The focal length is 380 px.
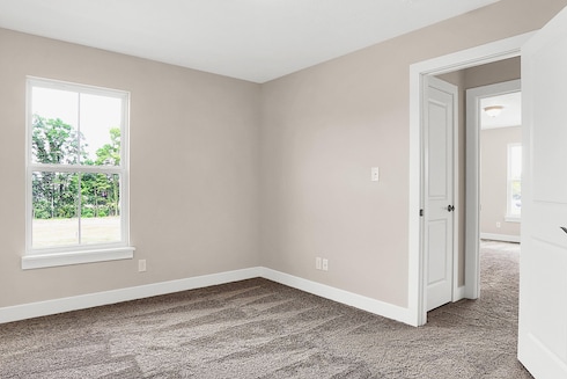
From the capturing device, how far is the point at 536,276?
2324mm

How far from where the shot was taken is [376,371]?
242 cm

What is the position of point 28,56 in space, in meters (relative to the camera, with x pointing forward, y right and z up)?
(3.24, -2.22, 1.16)

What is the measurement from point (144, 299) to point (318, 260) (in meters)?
1.87

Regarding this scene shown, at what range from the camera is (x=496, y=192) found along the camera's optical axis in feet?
29.1

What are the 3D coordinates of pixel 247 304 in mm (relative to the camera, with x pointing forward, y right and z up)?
(3748, -365, -1140)

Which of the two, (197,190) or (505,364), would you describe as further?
(197,190)

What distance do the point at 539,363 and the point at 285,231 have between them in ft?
9.19

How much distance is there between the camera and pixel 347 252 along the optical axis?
3.82m

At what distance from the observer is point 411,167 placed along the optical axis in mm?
3238

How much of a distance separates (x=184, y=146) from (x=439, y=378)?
324 cm

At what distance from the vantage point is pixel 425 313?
3238 millimetres

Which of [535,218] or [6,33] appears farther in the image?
[6,33]

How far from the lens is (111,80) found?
3.70m

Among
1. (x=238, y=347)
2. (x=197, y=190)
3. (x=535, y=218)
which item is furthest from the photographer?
(x=197, y=190)

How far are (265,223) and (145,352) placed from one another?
2446mm

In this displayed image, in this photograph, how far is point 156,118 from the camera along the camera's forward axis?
4.00 m

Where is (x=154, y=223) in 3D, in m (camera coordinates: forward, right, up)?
(3.99, -1.38, -0.36)

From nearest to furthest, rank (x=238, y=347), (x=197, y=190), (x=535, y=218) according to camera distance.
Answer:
(x=535, y=218) → (x=238, y=347) → (x=197, y=190)

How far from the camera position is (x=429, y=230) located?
11.7 ft

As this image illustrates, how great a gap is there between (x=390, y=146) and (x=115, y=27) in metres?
2.57

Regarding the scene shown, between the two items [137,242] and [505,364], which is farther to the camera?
[137,242]

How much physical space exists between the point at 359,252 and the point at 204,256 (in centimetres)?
181
